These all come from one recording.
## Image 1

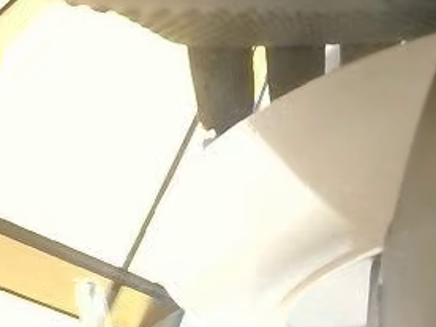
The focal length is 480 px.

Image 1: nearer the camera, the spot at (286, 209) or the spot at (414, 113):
spot at (414, 113)
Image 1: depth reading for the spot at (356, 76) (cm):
8.2
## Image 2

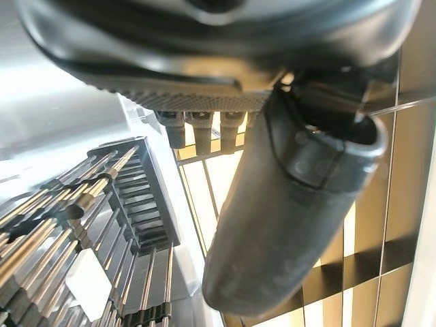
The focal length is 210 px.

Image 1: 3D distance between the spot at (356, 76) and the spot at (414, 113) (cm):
1.3
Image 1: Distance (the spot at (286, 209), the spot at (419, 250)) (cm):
3.4
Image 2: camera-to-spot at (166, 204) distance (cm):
37.2
